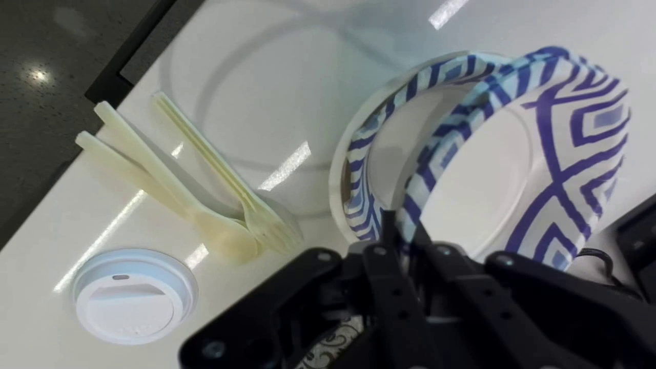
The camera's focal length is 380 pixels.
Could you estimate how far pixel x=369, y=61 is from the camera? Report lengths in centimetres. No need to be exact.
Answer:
Around 25 centimetres
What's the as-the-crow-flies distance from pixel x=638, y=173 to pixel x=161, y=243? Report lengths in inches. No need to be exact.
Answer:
Around 17 inches
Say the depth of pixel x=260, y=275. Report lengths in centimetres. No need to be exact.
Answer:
Around 33 centimetres
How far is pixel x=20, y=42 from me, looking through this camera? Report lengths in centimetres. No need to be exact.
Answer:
Around 95 centimetres
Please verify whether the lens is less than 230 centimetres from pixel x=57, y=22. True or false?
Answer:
True
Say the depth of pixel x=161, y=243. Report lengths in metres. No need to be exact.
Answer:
Around 0.29 metres
